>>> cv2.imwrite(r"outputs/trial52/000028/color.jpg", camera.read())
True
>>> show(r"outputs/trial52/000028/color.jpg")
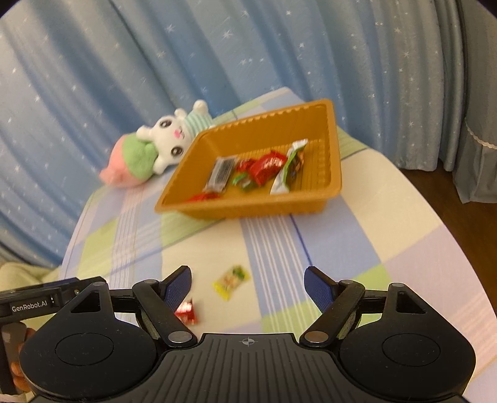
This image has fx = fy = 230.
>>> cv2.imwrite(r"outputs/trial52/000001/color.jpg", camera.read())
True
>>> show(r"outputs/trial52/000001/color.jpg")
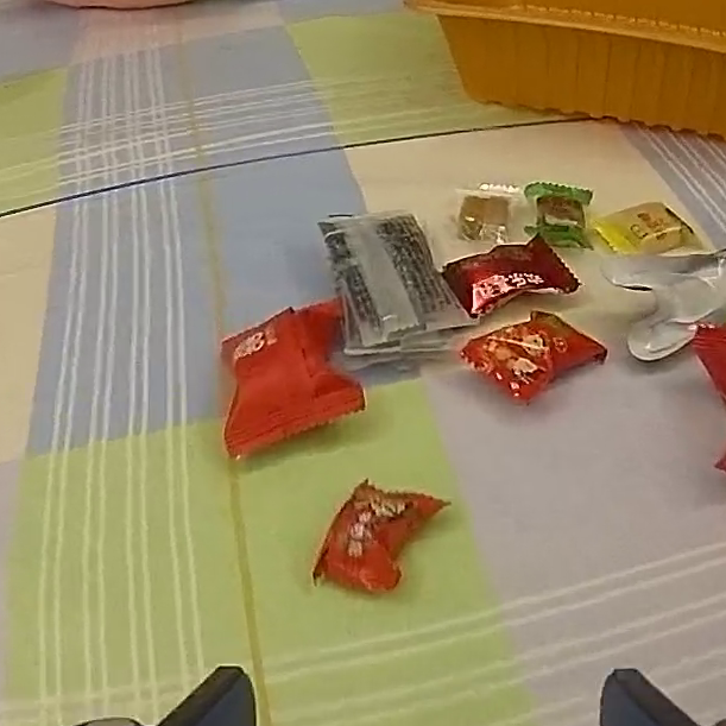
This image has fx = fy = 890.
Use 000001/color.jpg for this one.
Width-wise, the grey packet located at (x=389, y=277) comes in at 4.1 centimeters.
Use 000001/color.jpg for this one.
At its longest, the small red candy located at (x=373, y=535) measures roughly 3.5 centimeters.
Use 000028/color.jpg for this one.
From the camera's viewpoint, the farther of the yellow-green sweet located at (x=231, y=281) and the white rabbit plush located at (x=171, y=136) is the white rabbit plush.
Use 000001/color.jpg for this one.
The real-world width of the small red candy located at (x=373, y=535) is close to 2.4 centimeters.
